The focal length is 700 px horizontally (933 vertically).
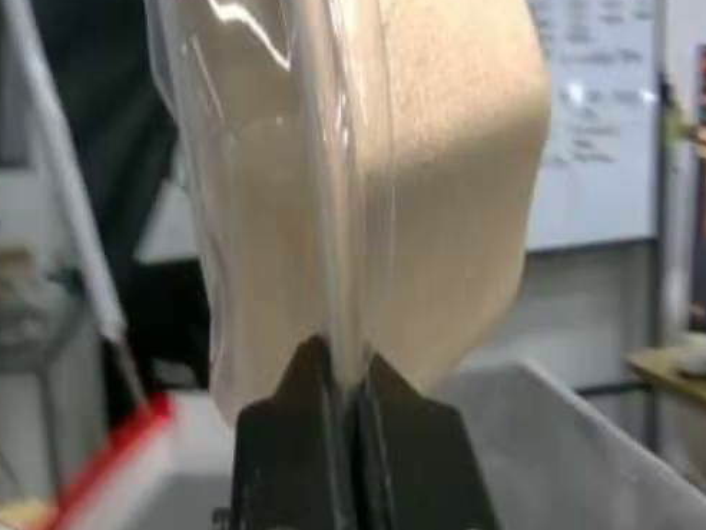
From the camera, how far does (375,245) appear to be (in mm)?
131

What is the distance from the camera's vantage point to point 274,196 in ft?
0.507

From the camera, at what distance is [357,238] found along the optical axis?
12.5cm

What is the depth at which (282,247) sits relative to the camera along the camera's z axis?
156 mm

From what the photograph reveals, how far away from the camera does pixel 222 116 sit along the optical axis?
0.521ft

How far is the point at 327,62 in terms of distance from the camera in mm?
121

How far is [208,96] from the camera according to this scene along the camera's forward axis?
160mm

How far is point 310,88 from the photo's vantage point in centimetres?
12.1
